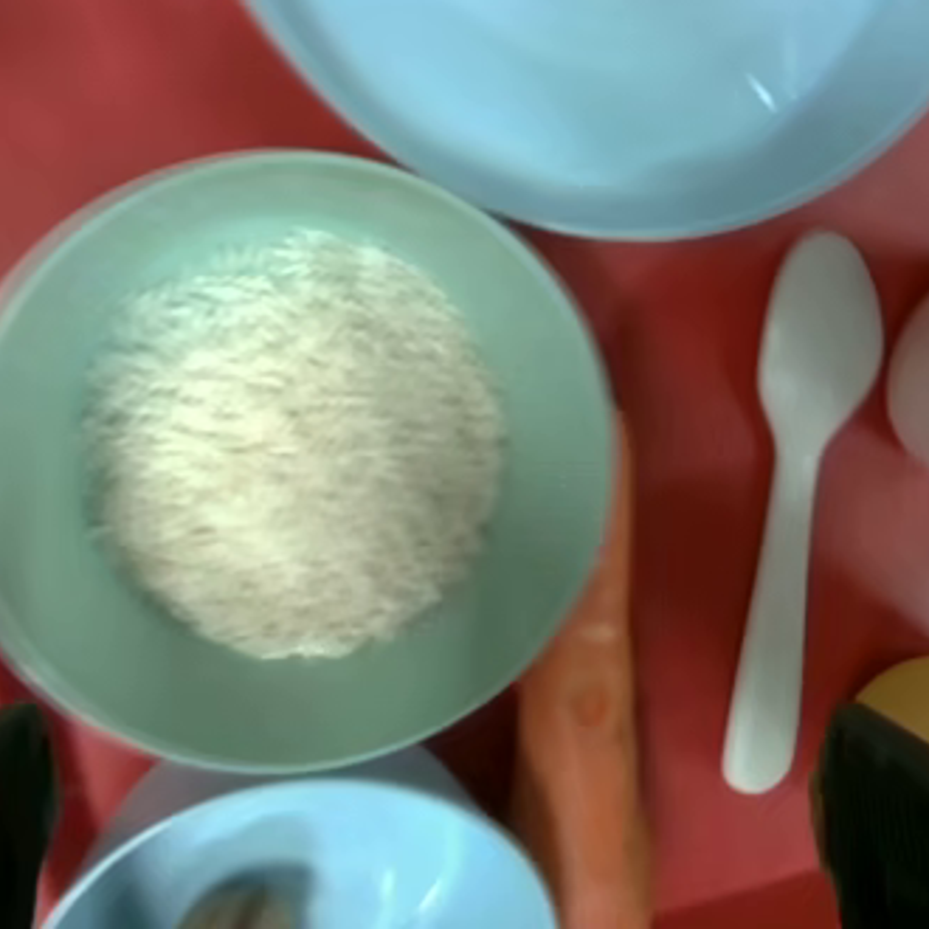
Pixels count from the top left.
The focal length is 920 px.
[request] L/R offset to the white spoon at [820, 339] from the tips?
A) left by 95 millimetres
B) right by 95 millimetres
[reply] B
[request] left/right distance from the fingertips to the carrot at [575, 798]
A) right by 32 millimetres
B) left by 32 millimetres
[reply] A
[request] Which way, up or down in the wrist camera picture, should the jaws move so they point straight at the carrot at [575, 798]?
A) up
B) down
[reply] B
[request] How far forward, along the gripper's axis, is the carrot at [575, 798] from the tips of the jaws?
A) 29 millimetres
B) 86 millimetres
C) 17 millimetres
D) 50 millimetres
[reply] B
